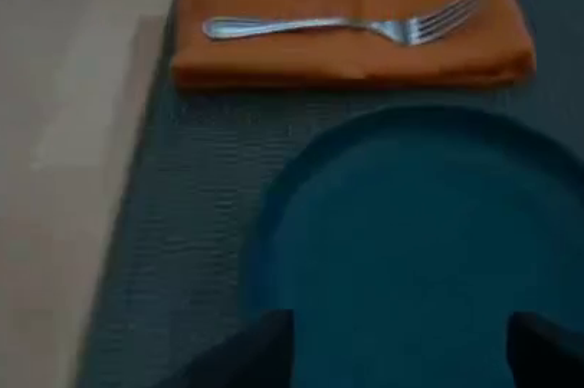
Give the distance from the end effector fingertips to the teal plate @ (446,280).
About 14.4 centimetres
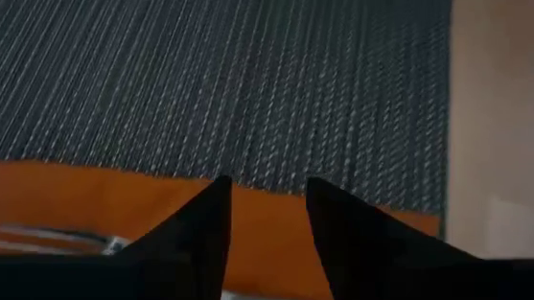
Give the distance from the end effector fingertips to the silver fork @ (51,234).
About 12.4 centimetres
